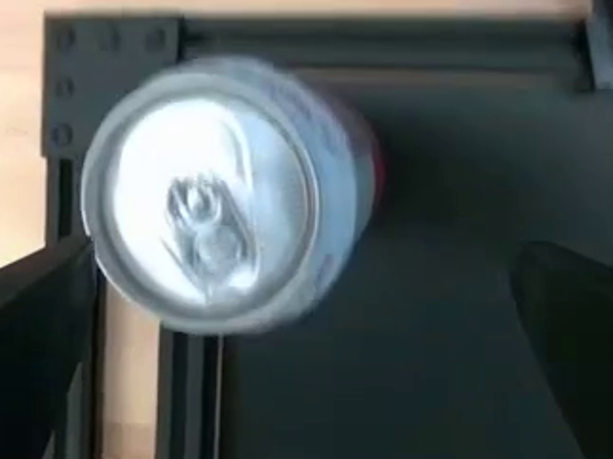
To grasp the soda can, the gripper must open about 6.3 cm.
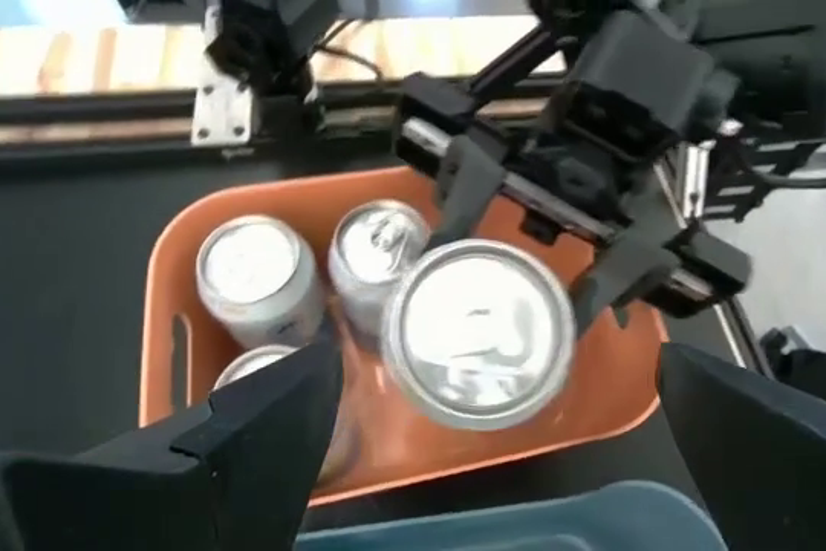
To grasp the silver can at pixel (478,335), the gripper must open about 6.2 cm.
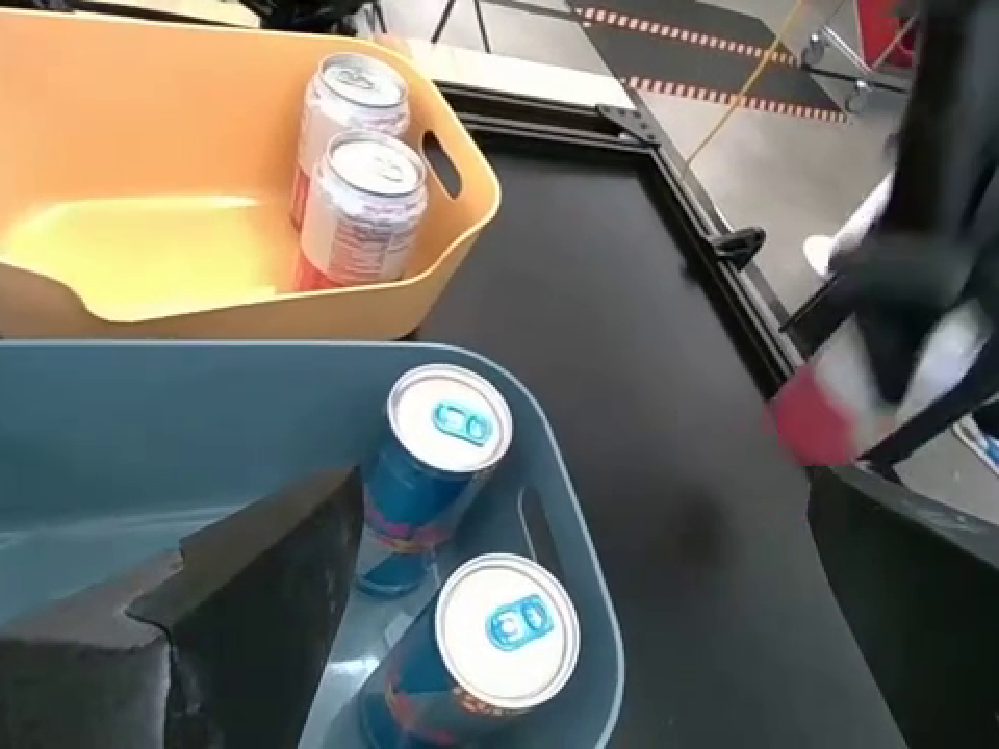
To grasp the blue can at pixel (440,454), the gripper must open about 4.8 cm.
